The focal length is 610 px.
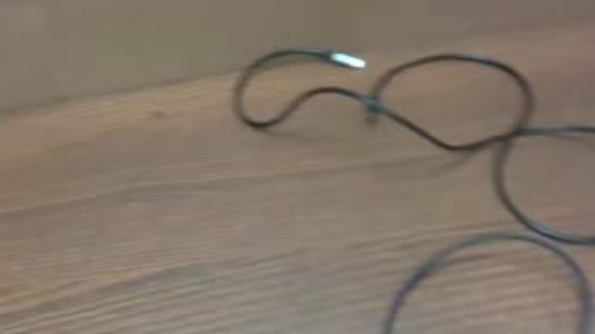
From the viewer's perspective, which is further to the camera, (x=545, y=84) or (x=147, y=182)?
(x=545, y=84)

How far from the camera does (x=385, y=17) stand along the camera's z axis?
67.4 cm

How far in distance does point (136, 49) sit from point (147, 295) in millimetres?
290

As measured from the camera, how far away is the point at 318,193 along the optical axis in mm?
552

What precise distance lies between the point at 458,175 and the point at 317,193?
4.92 inches

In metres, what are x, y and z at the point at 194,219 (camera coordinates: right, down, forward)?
(-0.094, 0.048, 0.537)

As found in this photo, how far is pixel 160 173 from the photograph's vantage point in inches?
22.81

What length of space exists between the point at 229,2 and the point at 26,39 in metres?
0.215

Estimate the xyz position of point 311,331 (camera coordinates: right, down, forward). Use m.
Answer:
(0.010, 0.125, 0.454)

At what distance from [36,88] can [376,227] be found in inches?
16.02

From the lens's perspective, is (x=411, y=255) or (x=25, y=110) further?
(x=25, y=110)

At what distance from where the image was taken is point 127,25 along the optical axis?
2.053 feet

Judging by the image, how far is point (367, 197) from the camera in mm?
546

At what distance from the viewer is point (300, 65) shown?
685 mm

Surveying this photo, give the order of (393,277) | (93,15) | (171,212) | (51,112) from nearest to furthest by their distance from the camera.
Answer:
(393,277) < (171,212) < (93,15) < (51,112)

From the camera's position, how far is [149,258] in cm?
50.8

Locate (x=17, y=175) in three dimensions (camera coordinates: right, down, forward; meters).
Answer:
(-0.287, 0.007, 0.588)

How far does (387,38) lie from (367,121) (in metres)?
0.124

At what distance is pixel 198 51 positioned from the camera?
66.1cm

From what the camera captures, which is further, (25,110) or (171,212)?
(25,110)

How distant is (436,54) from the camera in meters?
0.685

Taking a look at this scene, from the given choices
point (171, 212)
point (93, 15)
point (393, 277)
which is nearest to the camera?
point (393, 277)

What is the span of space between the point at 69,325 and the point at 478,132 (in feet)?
1.339
